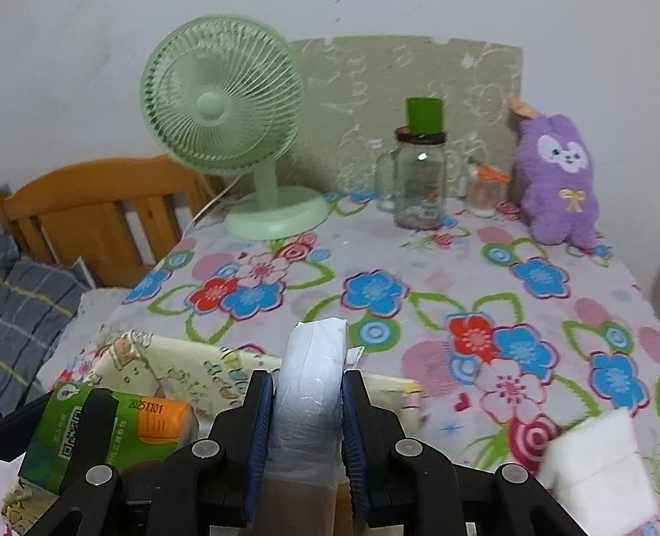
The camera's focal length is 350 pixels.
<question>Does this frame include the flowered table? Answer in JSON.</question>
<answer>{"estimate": true}</answer>
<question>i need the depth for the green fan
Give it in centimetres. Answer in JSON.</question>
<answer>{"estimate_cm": 37.4}</answer>
